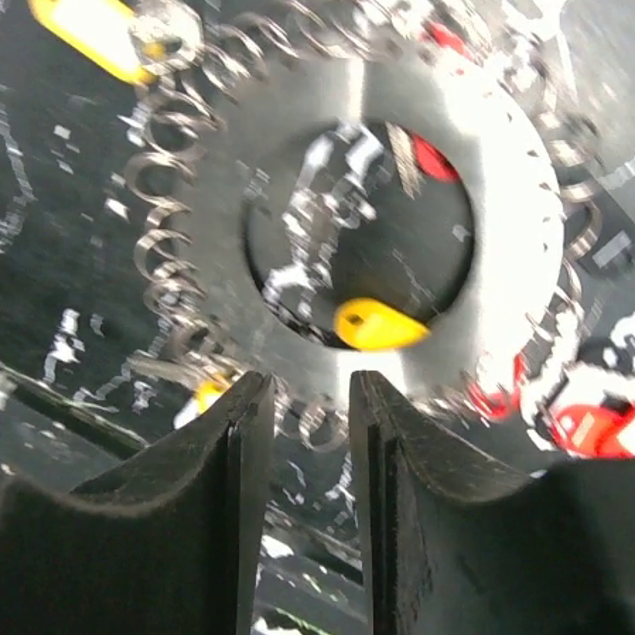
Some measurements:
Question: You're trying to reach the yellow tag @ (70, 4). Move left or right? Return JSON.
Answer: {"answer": "left"}

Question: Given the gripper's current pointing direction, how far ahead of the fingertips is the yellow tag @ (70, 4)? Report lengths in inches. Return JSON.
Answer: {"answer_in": 4.9}

